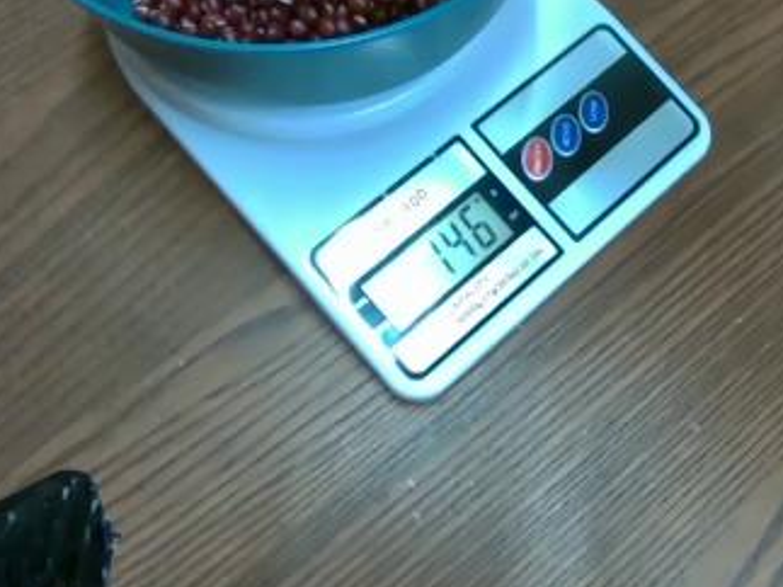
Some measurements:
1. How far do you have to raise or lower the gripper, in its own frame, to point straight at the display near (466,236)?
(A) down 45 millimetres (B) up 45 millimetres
A
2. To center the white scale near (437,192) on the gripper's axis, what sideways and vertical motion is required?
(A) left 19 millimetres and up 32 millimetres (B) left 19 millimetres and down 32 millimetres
B
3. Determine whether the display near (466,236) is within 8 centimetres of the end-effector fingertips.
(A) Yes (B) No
B
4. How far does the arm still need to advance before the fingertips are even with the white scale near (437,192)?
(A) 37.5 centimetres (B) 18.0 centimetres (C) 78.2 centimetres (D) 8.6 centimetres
B
